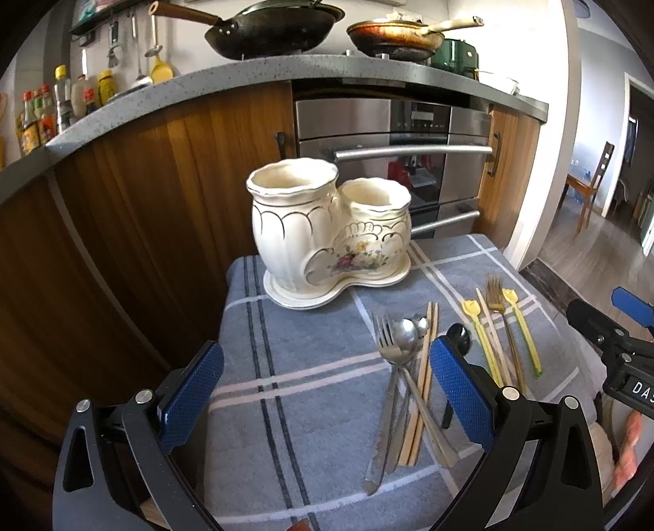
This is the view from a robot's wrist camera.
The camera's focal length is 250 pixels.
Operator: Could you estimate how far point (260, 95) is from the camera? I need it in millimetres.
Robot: Approximately 346 mm
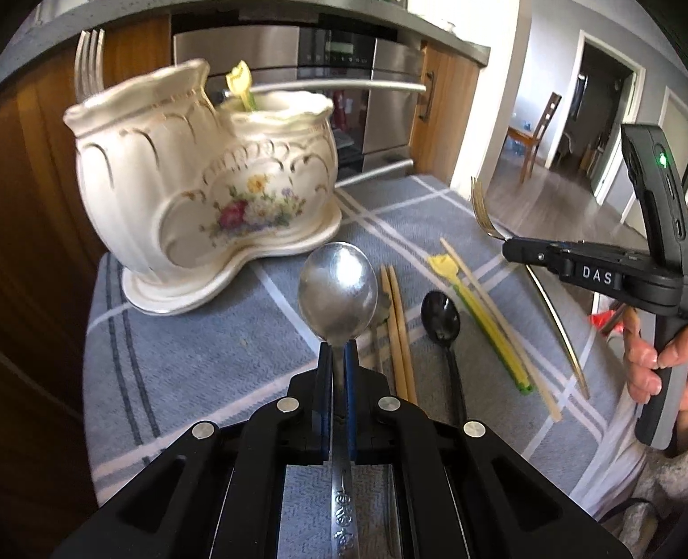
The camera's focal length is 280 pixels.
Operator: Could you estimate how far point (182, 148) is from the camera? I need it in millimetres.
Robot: Approximately 101 mm
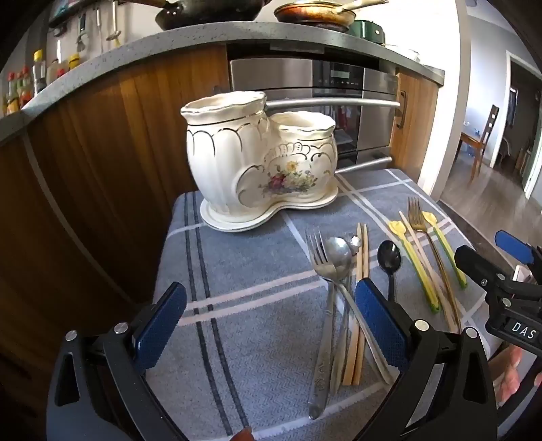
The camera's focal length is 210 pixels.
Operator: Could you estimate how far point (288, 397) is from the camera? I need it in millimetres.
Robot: Approximately 120 mm
